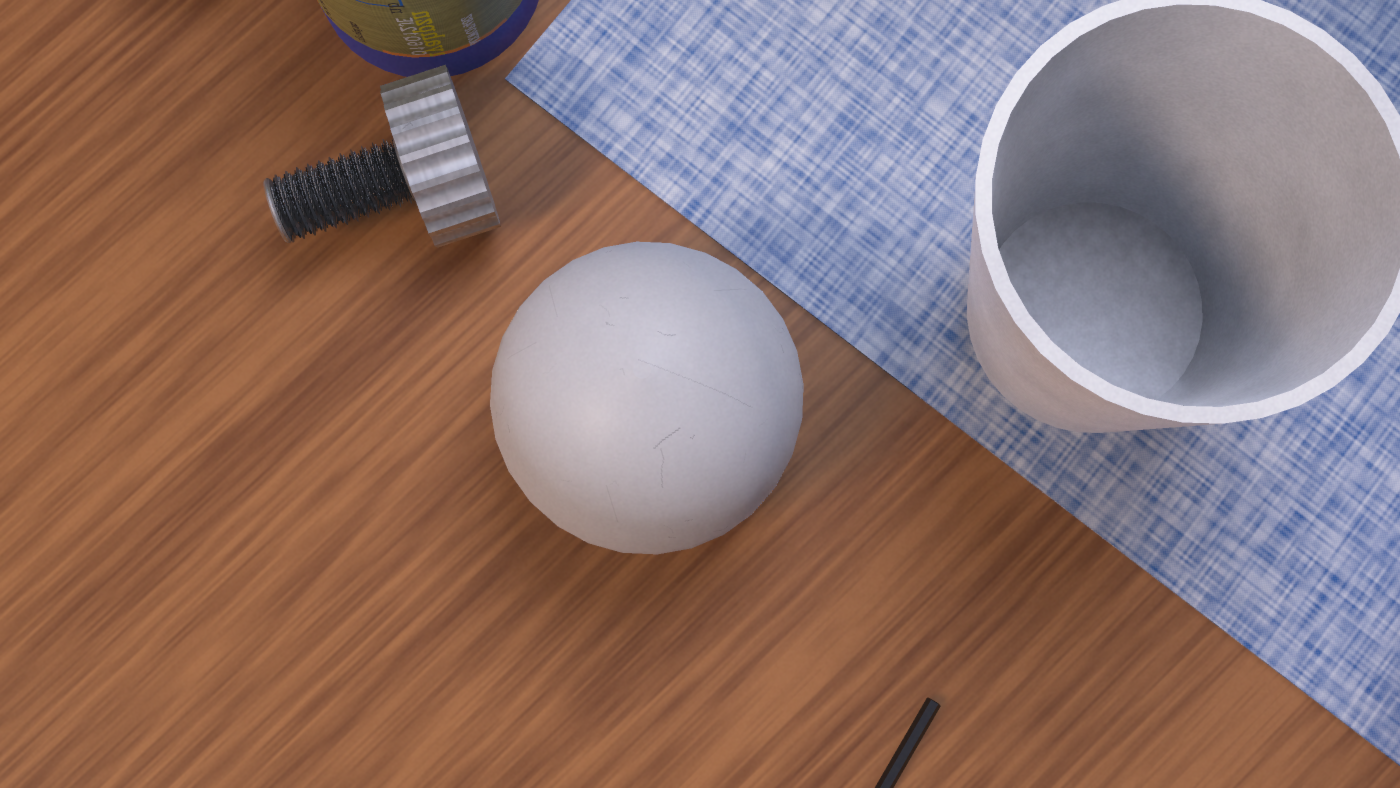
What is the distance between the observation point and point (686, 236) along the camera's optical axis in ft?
1.41

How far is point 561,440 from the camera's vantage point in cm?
36.0

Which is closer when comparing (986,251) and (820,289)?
(986,251)

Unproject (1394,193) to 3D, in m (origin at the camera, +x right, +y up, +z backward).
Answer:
(0.128, 0.037, -0.333)

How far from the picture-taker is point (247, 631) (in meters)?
0.41

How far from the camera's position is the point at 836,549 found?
1.365 feet

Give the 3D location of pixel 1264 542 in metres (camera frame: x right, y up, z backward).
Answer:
(0.129, -0.034, -0.415)

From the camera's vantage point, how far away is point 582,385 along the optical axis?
14.05 inches

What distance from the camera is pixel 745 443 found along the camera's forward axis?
0.36 meters

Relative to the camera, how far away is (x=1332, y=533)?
0.41 meters

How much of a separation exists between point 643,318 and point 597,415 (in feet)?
0.07

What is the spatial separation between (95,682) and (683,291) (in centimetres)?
16.6

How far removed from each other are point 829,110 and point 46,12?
190mm

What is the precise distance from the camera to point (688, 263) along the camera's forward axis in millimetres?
372

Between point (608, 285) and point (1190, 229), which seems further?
point (1190, 229)

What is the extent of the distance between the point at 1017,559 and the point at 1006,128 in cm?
12.0

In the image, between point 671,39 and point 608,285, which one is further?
point 671,39
